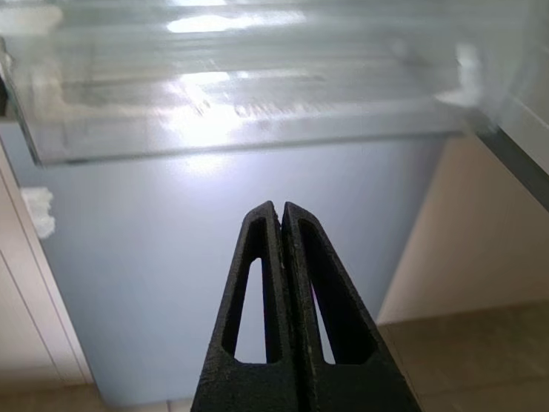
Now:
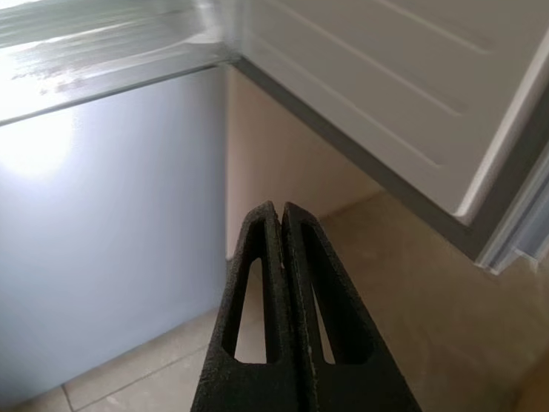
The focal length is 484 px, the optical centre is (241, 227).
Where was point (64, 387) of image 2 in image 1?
[169, 405]
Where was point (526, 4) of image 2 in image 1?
out of view
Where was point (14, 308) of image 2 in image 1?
[148, 318]
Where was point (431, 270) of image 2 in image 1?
out of view
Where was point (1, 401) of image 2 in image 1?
[109, 398]
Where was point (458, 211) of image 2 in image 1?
out of view
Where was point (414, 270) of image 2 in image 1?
out of view
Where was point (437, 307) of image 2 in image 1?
out of view
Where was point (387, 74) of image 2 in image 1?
out of view
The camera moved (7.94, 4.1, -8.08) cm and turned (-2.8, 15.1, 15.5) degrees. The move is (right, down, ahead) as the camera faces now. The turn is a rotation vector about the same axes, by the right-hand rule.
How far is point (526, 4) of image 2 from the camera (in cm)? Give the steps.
Match in image 1: out of view, so can't triangulate
Depth by eye ≈ 31.4 cm
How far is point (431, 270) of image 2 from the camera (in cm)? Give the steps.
Match in image 1: out of view, so can't triangulate
Depth by eye ≈ 140.5 cm
